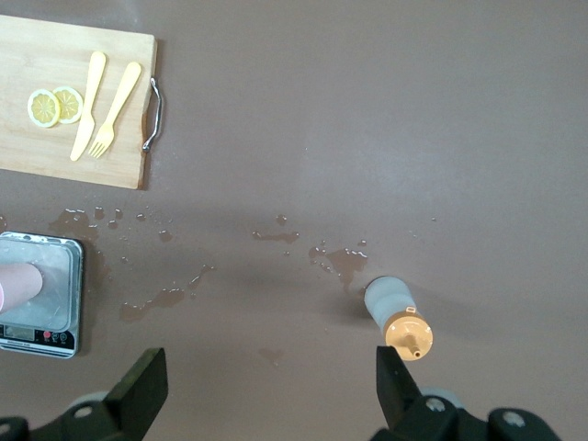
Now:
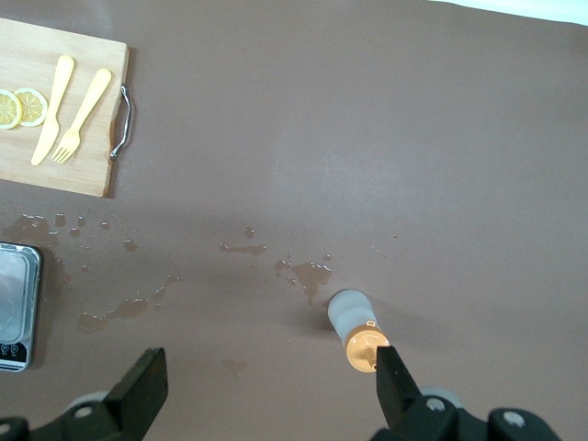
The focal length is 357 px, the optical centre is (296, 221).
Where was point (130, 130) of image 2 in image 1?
[161, 121]
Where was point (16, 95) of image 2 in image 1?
[55, 93]
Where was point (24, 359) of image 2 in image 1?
[72, 347]
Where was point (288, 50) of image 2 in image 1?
[316, 30]
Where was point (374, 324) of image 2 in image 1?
[414, 310]
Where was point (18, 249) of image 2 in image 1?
[62, 242]
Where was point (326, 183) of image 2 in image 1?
[359, 166]
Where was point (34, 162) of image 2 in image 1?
[73, 157]
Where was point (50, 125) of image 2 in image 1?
[86, 121]
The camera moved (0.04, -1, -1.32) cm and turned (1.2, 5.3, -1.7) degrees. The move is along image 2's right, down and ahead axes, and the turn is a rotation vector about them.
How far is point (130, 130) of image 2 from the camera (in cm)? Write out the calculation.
Match in image 1: (161, 121)
Lens distortion: small
Corrected for the turn = (161, 121) rotated by (-1.2, -5.3, 1.7) degrees = (126, 121)
Disparity in y = 121 - 130 = -9 px, too small to triangulate
Depth: about 55.9 cm
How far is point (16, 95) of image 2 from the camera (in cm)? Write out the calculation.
Match in image 1: (55, 93)
Lens distortion: small
Corrected for the turn = (55, 93) rotated by (-1.2, -5.3, 1.7) degrees = (10, 85)
Disparity in y = 85 - 95 = -10 px
Pixels from centre = 85 - 221 = -136 px
Depth = (focal length * move down - pixels from centre * move ahead) / disparity = (357 * (-1) - (-136) * (-1.32)) / (-10) = (-357 - 179.52) / (-10) = -536.52 / (-10) = 53.7 cm
